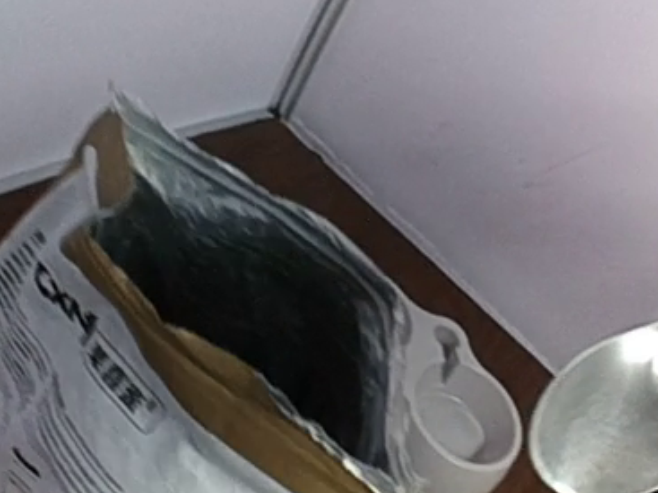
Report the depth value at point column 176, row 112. 78.3 cm.
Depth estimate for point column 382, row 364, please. 22.7 cm.
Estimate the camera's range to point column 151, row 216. 26.6 cm.
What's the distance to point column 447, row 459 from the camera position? 52.1 cm.
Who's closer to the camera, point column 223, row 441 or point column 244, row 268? Point column 223, row 441.
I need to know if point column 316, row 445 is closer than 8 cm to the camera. No.
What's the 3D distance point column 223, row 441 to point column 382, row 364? 6.8 cm.
